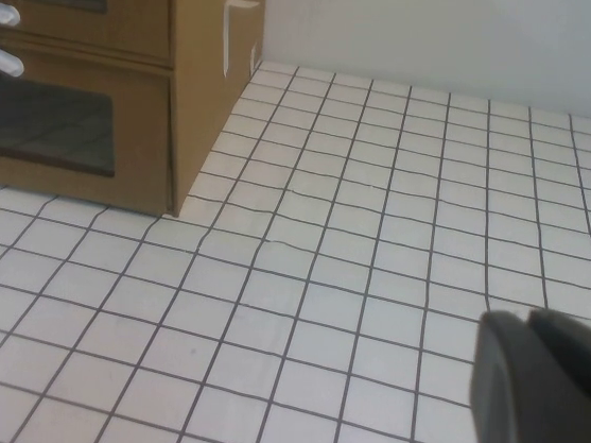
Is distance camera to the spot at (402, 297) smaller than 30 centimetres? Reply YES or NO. NO.
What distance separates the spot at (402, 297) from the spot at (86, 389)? ~25 centimetres
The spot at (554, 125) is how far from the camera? That's 77 centimetres.
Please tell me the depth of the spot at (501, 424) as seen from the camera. It's about 10 centimetres away.
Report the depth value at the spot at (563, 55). Estimated at 76 centimetres.
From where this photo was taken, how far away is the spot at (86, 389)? The spot at (86, 389) sits about 42 centimetres away.
